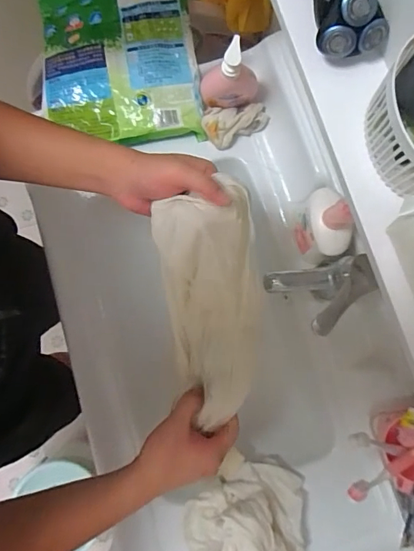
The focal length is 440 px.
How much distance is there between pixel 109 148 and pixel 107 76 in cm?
29.7

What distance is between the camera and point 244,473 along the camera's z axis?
687 millimetres

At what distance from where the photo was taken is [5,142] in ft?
1.40

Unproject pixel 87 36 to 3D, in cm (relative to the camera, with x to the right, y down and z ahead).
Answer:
(-19.3, -39.2, 67.1)

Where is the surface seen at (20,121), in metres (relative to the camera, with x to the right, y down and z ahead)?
(-0.185, -0.156, 0.425)

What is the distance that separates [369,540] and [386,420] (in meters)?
0.21

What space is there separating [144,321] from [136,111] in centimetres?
35.6

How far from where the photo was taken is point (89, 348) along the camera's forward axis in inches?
29.93

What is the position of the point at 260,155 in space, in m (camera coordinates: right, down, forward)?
(0.091, -0.209, 0.717)

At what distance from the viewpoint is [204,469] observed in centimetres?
51.9

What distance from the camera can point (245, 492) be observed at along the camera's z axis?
660 mm

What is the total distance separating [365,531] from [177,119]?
667 mm

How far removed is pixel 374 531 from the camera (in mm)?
677

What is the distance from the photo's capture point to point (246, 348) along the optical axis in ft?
1.77

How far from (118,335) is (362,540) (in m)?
0.47

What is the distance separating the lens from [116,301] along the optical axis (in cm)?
79.8

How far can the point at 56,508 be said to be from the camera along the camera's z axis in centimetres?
49.4

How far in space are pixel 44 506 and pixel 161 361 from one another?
299 millimetres
